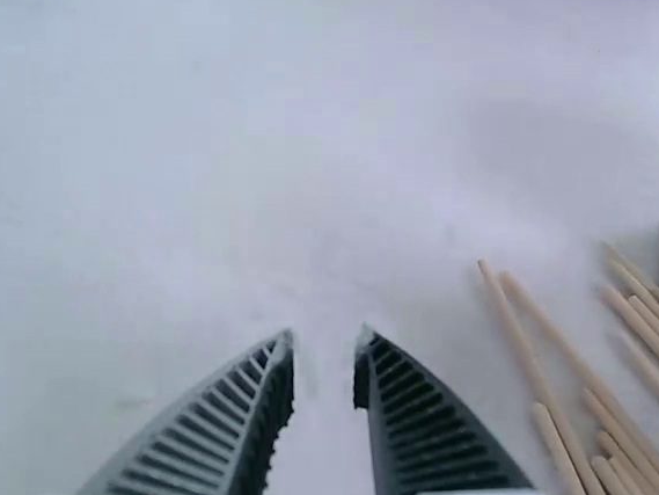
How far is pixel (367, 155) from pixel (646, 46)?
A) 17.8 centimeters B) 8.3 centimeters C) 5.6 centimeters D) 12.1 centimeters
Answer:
A
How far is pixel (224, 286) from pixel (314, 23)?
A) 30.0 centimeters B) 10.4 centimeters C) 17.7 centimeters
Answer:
C
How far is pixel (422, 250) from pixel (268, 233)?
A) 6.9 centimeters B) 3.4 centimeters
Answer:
A
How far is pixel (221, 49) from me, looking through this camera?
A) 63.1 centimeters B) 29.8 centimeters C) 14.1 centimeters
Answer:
B
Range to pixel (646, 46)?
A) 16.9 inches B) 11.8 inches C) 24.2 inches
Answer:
B
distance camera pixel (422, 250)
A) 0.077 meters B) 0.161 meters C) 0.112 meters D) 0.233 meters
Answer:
D
